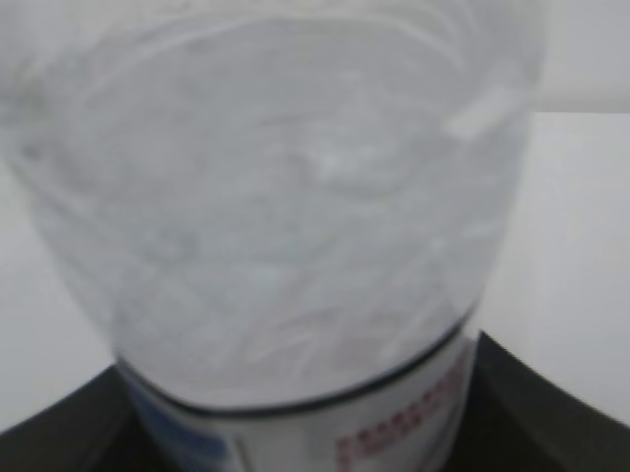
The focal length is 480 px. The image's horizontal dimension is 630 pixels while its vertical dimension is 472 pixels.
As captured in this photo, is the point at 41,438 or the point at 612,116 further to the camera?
the point at 612,116

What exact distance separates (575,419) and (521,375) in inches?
0.48

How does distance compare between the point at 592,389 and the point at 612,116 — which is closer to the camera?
the point at 592,389

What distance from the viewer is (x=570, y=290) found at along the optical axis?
0.210m

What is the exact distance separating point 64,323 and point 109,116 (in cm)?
13.9

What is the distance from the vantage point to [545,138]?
0.308 meters

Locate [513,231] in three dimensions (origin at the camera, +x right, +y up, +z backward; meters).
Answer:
(0.100, -0.007, -0.246)

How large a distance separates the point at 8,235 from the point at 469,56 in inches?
14.04

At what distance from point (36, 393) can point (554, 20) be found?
367 mm

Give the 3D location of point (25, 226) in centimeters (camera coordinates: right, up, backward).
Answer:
(-21.3, -0.6, -35.5)

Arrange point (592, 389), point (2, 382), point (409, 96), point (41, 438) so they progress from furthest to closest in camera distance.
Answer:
point (409, 96) → point (2, 382) → point (592, 389) → point (41, 438)

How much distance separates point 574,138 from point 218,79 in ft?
0.758

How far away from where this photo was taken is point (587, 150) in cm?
28.7

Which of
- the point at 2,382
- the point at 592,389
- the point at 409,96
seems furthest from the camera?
the point at 409,96

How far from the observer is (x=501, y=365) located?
0.084 meters

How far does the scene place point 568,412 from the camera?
7.1cm

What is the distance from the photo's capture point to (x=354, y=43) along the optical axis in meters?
0.343

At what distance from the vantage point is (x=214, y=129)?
312mm

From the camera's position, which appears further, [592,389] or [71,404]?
[592,389]

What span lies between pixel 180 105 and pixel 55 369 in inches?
6.80

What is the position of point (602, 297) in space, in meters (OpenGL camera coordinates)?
(0.119, -0.033, -0.203)

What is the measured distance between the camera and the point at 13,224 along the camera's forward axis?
36.2 cm

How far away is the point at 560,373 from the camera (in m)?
0.181
